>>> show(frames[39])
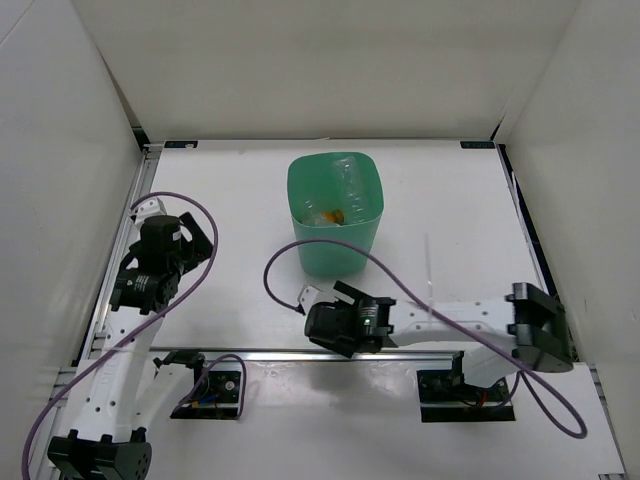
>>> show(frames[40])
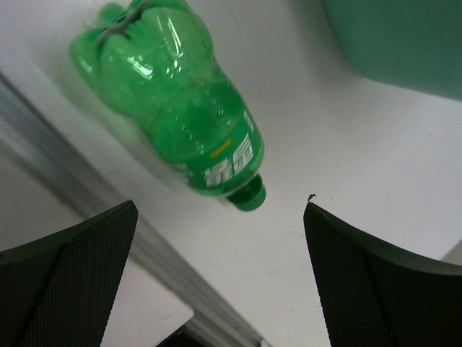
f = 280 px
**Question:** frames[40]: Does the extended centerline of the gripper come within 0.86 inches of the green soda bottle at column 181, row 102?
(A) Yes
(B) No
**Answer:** B

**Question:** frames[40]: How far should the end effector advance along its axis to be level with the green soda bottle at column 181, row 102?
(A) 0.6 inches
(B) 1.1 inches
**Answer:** B

